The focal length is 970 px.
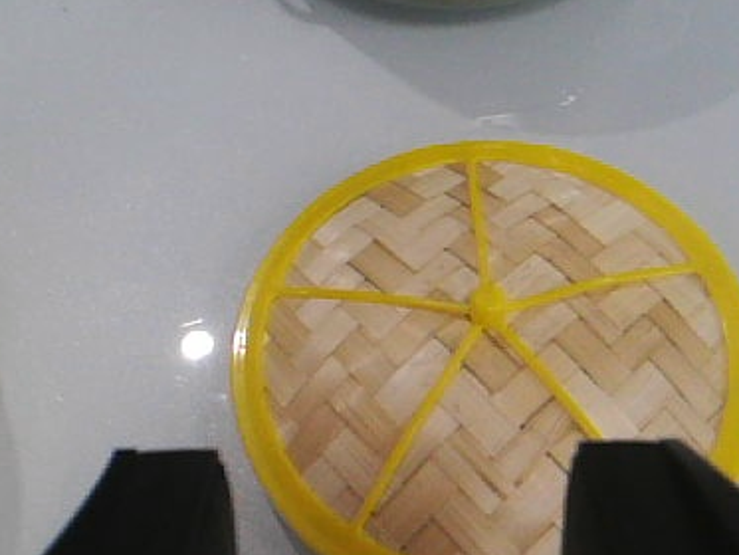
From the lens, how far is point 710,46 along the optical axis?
1.702ft

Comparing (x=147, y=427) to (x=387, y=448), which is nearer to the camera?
(x=387, y=448)

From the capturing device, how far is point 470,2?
1.688 ft

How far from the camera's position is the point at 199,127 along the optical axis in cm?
51.9

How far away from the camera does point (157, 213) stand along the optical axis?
1.606ft

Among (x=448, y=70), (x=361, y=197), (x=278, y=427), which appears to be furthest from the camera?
(x=448, y=70)

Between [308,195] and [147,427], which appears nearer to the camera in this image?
[147,427]

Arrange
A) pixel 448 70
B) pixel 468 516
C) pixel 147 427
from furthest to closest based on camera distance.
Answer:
1. pixel 448 70
2. pixel 147 427
3. pixel 468 516

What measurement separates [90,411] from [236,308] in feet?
0.259

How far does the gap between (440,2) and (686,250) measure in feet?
0.622

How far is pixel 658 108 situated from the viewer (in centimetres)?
49.9

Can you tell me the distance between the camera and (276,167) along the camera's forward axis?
1.639 feet

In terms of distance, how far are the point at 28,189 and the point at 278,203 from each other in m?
0.131

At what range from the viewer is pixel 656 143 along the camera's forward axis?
1.599 feet

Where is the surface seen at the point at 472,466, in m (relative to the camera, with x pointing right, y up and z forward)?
(0.039, -0.072, 0.372)

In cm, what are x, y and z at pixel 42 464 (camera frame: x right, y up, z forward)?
(-13.9, -8.0, 42.0)

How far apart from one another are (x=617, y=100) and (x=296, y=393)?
0.234 m

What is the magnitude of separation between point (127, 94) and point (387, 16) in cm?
15.2

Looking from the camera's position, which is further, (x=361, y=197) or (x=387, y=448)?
(x=361, y=197)

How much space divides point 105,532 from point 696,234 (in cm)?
38.1

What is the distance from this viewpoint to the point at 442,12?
0.550 m

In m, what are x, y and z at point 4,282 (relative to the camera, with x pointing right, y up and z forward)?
(-0.176, -0.002, 0.474)

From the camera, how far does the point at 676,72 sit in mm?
511
